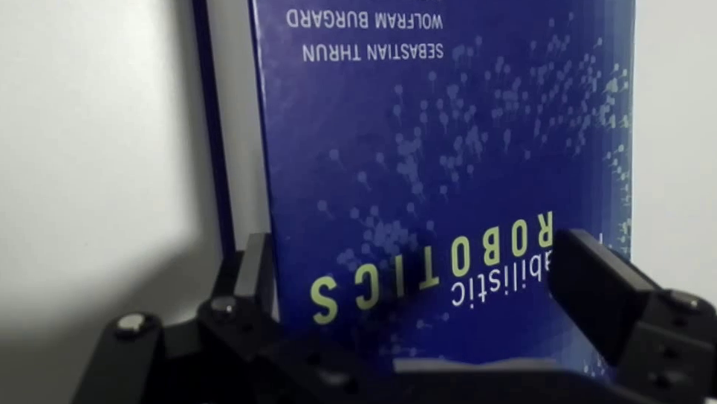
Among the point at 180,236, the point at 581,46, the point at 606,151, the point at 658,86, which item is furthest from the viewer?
the point at 658,86

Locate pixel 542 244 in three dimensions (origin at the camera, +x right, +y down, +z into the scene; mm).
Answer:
(79, 18, 231)

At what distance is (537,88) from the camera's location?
21.7 cm

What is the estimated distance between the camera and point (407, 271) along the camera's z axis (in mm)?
185

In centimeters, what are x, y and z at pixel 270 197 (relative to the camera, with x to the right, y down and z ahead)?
(-2.6, -0.1, 14.8)

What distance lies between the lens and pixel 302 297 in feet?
0.521

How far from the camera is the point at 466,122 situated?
194 millimetres

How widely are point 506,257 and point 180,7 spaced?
157 mm

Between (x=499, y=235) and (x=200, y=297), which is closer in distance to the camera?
(x=200, y=297)

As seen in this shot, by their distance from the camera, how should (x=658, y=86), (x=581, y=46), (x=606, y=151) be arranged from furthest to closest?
1. (x=658, y=86)
2. (x=606, y=151)
3. (x=581, y=46)

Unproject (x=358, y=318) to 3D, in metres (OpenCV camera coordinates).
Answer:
(0.000, 0.039, 0.174)

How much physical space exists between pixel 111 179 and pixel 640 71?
32.1 centimetres

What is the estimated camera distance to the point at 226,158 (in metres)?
0.172

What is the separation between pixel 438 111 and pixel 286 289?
0.083m

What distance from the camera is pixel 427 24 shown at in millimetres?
177

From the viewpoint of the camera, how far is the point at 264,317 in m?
0.109

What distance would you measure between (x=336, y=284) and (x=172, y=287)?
5.6 centimetres

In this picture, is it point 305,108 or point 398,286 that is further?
point 398,286

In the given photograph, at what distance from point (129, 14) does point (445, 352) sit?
16.4cm

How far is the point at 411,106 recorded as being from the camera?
17.6 centimetres

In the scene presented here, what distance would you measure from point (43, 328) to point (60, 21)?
0.301 ft

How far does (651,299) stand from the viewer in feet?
0.406

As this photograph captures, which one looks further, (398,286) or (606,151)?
(606,151)
